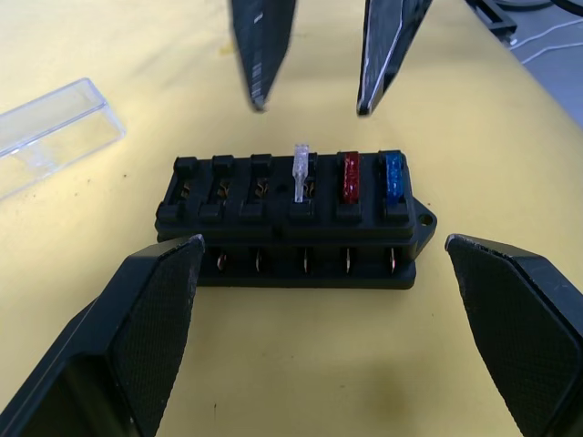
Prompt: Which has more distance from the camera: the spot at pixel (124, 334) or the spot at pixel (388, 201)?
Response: The spot at pixel (388, 201)

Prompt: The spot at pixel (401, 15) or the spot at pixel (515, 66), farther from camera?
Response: The spot at pixel (515, 66)

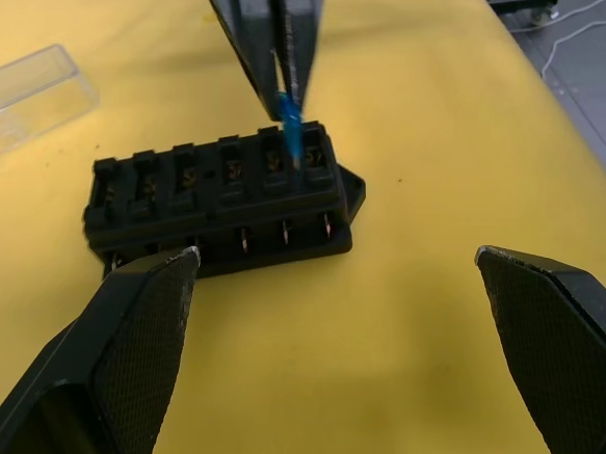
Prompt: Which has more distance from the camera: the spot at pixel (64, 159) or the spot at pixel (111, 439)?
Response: The spot at pixel (64, 159)

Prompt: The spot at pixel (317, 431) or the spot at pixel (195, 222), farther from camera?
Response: The spot at pixel (195, 222)

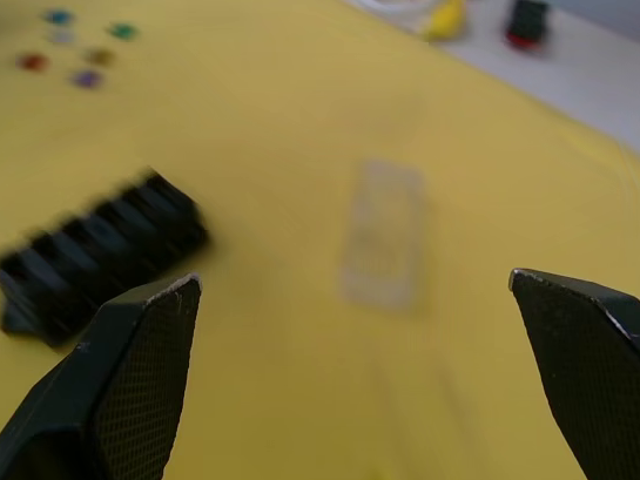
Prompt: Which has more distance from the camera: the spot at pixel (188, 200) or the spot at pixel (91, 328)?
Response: The spot at pixel (188, 200)

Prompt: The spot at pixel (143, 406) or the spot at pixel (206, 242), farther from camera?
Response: The spot at pixel (206, 242)

